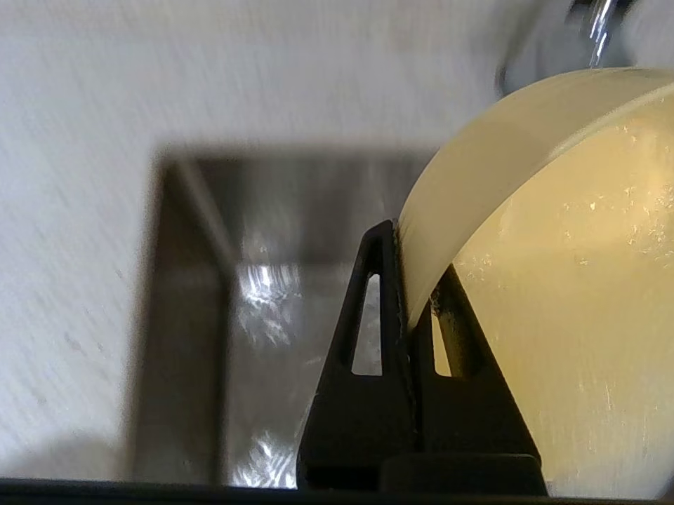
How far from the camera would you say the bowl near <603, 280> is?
6.4 in
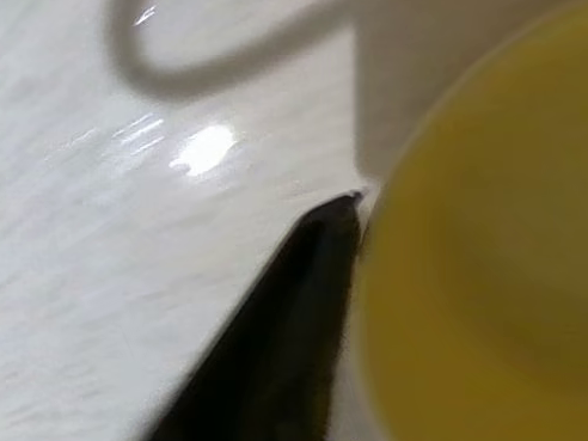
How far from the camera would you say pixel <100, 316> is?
8.0 in
